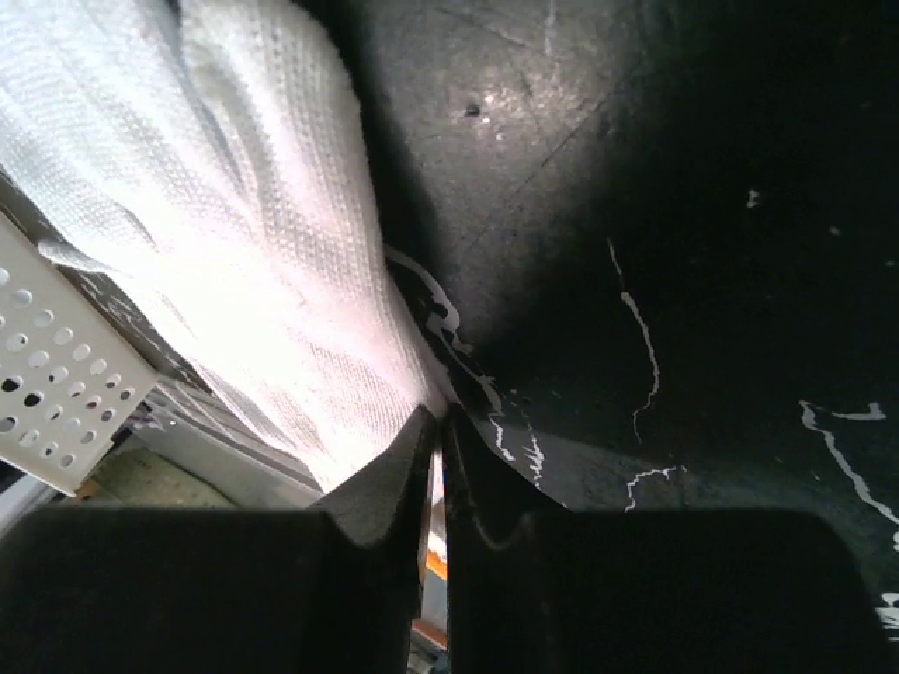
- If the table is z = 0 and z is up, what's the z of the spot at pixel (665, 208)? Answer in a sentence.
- Its height is 0.0 cm.
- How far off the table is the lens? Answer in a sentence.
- The camera is at 6.0 cm.
